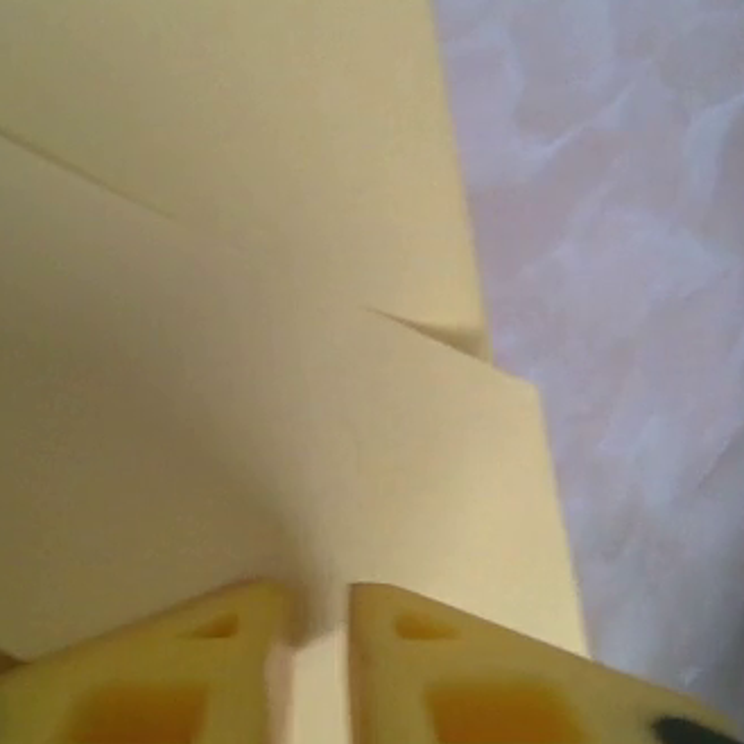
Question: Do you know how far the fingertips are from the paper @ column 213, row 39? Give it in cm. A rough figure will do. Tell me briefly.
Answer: From the fingertips, the distance to the paper @ column 213, row 39 comes to 6 cm.

